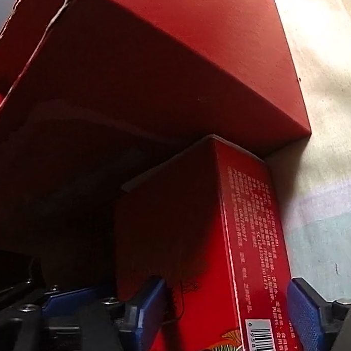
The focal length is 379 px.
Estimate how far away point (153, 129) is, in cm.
16.7
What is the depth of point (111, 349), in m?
0.072
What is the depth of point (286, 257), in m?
0.172
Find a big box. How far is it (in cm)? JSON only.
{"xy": [177, 33], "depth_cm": 12.4}
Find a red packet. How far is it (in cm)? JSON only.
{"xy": [207, 249], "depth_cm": 13.8}
